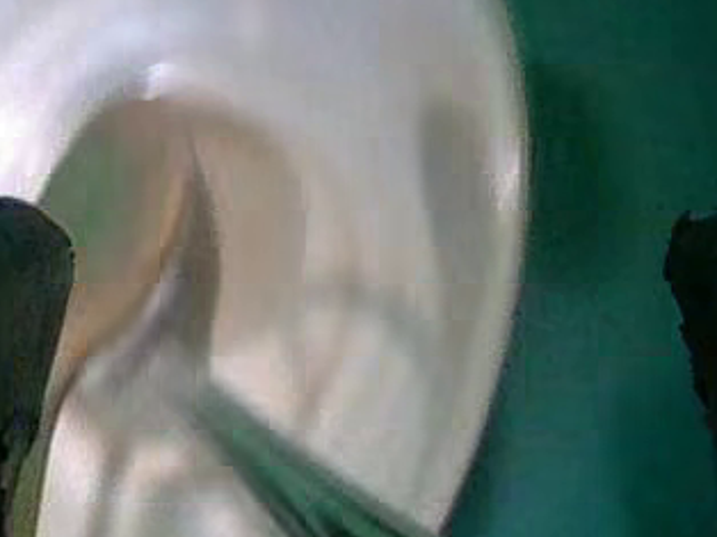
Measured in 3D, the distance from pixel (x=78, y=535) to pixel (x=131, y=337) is 0.037 m.
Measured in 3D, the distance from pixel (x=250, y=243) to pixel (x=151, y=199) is 0.020 m.
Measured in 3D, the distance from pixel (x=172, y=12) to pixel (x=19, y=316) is 0.098 m.
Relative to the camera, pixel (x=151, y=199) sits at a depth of 0.169 m.
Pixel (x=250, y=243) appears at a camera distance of 0.166 m.
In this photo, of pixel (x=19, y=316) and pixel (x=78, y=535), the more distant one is pixel (x=78, y=535).
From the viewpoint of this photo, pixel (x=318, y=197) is 0.161 m away.
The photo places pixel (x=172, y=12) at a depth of 0.169 m.
